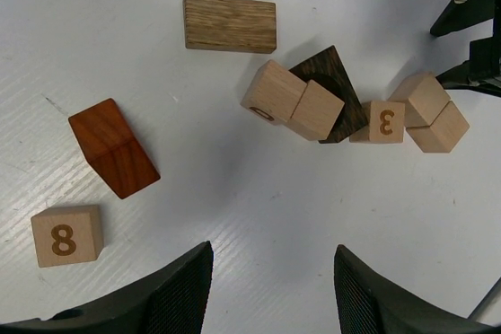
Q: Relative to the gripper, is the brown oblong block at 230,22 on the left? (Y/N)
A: Y.
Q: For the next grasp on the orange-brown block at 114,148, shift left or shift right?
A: Left.
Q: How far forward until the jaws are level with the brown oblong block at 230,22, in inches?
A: 6.0 inches.
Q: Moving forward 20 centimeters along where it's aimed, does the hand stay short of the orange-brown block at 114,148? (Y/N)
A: N.
